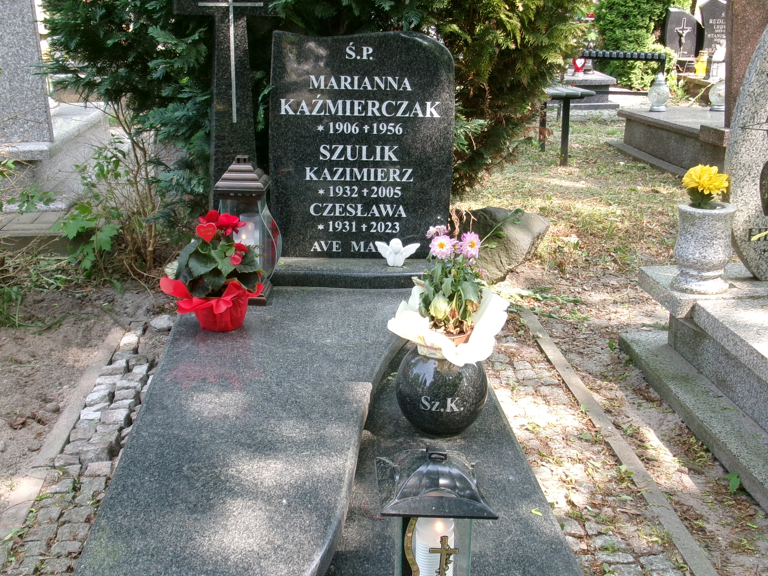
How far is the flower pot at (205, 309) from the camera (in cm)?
253.8
